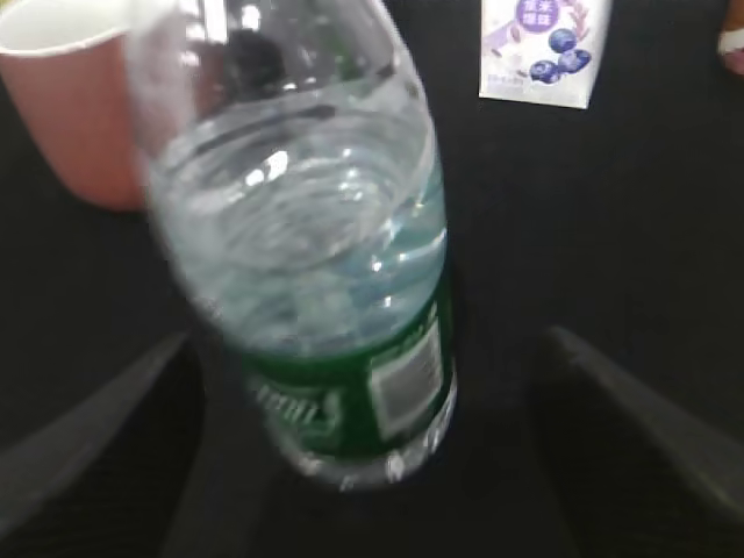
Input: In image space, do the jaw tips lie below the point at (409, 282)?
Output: Yes.
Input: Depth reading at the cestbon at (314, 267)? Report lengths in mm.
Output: 102 mm.
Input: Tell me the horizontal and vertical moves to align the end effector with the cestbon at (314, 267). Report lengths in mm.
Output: 10 mm to the left / 29 mm up.
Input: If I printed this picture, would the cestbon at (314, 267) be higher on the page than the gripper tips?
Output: Yes.
